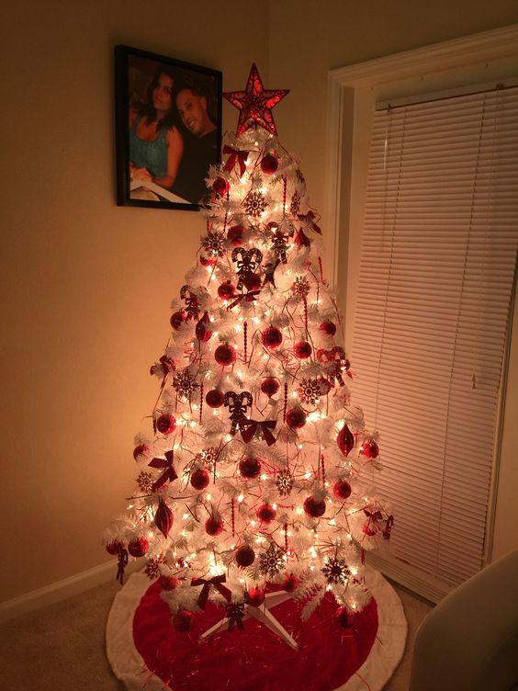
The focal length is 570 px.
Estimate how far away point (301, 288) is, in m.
2.01
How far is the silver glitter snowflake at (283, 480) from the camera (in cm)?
202.0
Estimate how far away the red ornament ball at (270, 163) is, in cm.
195.0
